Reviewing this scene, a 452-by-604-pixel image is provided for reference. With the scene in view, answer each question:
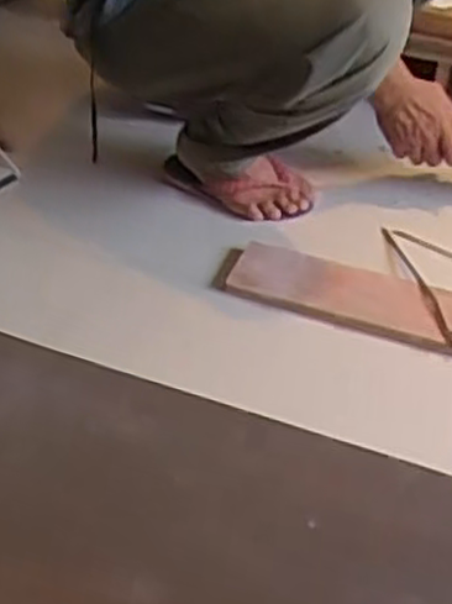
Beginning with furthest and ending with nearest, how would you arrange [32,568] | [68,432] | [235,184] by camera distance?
1. [235,184]
2. [68,432]
3. [32,568]

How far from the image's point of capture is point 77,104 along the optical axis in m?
1.77

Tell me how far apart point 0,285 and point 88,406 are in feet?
2.31

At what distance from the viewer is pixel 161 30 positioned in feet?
3.76

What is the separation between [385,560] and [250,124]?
2.485ft

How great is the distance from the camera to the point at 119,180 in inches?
57.46

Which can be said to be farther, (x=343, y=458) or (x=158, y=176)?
(x=158, y=176)

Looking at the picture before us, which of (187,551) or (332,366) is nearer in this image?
(187,551)

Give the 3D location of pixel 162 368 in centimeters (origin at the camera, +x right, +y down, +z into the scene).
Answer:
(-9.3, 9.8, 125.9)

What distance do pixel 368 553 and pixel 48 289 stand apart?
0.84 metres

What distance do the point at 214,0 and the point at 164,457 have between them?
27.24 inches

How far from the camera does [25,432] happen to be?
2.152 ft

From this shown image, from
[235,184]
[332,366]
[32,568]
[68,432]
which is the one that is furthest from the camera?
[235,184]

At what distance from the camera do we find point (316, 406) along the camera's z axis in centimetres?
120.6

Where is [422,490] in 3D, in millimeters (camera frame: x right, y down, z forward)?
(136, 132, 607)

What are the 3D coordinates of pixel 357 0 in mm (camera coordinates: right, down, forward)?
(138, -321, 1024)

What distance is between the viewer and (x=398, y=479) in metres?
0.61

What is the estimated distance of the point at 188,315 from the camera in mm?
1268

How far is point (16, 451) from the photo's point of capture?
25.44 inches

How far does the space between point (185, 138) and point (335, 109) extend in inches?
13.77

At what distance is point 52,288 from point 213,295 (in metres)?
0.25

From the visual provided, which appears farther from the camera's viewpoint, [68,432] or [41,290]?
[41,290]

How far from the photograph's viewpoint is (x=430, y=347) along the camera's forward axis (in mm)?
1206
